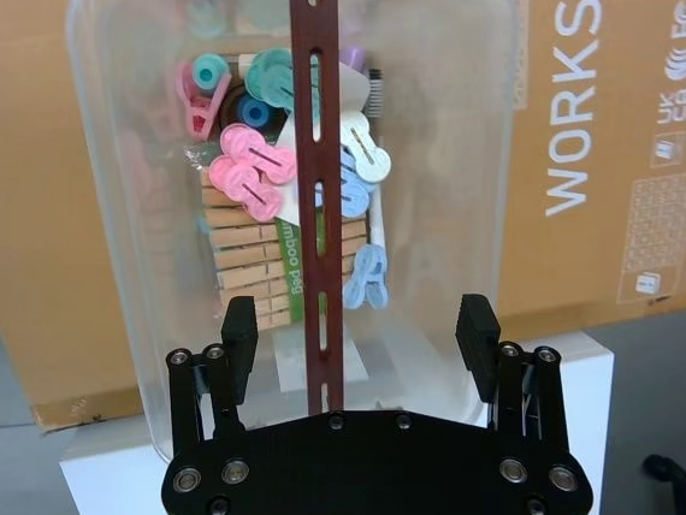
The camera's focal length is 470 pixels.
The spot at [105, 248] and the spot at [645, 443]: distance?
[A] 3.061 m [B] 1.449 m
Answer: B
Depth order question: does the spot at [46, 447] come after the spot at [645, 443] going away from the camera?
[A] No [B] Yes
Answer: A
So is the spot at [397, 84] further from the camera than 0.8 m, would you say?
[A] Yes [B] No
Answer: B
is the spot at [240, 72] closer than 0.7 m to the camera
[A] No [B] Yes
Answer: B
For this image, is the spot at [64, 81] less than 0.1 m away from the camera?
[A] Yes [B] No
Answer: B
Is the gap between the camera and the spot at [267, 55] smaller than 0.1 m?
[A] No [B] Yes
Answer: A
